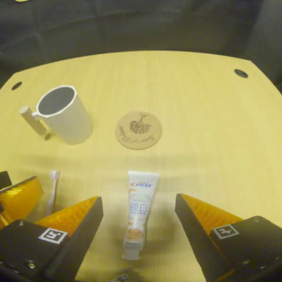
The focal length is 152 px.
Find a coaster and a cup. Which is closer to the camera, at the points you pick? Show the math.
Coaster: pixel (138, 130), depth ≈ 29.3 cm
Cup: pixel (64, 114), depth ≈ 21.2 cm
Depths: 21.2 < 29.3
Answer: cup
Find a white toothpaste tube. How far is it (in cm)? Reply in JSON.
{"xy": [137, 214], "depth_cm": 18.0}
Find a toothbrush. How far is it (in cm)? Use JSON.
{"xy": [54, 175], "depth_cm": 23.6}
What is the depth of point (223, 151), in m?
0.252
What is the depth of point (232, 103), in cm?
32.3
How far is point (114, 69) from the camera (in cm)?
45.2
